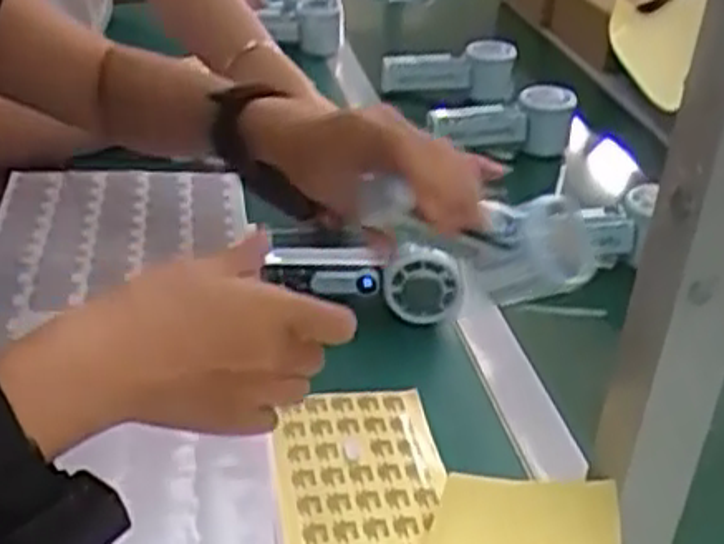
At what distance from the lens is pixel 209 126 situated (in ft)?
2.249

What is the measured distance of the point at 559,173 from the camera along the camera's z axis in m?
1.124

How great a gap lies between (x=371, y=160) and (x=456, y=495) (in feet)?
0.794

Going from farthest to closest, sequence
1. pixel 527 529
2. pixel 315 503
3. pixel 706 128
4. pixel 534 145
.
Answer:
pixel 534 145
pixel 315 503
pixel 527 529
pixel 706 128

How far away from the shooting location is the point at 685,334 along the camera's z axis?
464 millimetres

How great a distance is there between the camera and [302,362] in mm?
501

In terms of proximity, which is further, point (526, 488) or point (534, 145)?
point (534, 145)

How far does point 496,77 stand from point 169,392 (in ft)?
2.866

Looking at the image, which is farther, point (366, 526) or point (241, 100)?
point (241, 100)

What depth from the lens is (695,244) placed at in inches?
17.33

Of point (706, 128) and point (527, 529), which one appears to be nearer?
point (706, 128)

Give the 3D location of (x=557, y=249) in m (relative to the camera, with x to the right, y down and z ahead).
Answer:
(0.121, -0.014, 0.630)

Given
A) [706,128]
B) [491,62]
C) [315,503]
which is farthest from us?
[491,62]

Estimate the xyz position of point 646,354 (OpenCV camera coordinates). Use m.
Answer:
(0.134, 0.038, 0.480)

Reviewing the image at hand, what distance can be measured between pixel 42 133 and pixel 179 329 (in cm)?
39.2

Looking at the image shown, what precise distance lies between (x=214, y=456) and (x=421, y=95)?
790 millimetres

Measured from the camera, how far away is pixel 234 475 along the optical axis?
0.576 m

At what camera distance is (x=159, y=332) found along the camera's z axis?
460 mm

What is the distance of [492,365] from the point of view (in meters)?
0.758

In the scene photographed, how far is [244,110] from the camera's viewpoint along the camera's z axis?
26.20 inches

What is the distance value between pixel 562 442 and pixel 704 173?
38.1 centimetres

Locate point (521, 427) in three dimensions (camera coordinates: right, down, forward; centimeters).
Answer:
(12.1, 11.8, 78.1)

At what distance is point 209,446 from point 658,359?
0.814 ft
